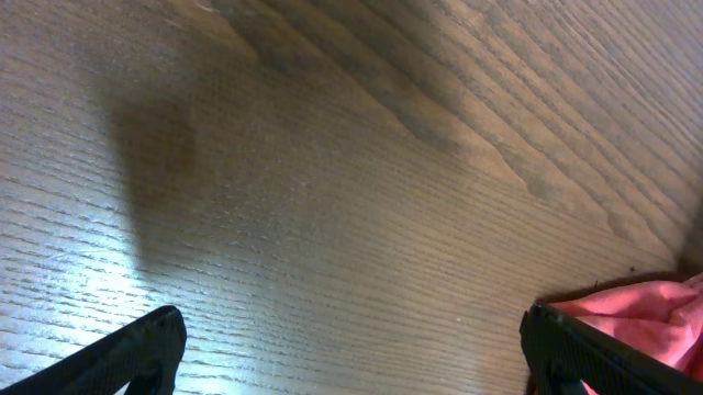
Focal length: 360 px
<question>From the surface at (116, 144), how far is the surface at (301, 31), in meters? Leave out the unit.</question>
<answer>0.084</answer>
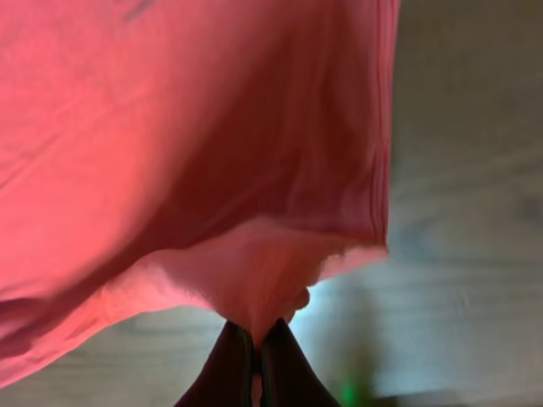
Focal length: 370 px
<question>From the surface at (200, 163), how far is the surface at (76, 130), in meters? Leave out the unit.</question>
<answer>0.084</answer>
